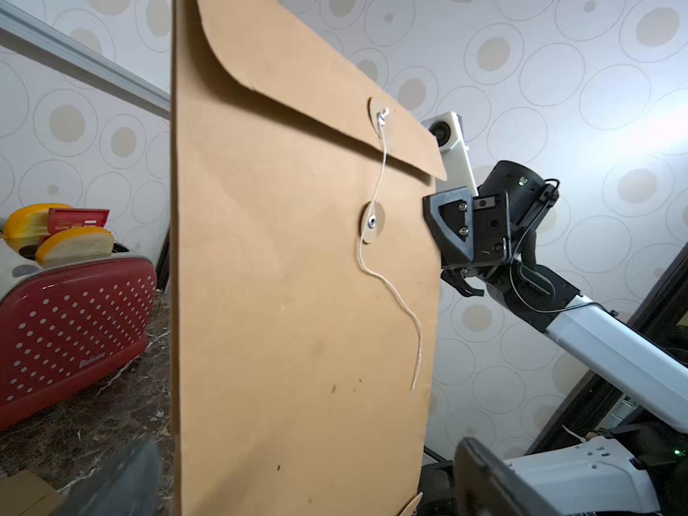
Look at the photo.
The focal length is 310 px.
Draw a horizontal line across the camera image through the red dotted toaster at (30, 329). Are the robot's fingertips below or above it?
Below
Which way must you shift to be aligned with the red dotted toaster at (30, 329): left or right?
Left
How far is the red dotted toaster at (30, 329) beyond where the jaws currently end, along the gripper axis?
Roughly 230 mm
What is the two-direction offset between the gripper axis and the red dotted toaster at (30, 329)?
Left: 312 mm / down: 121 mm
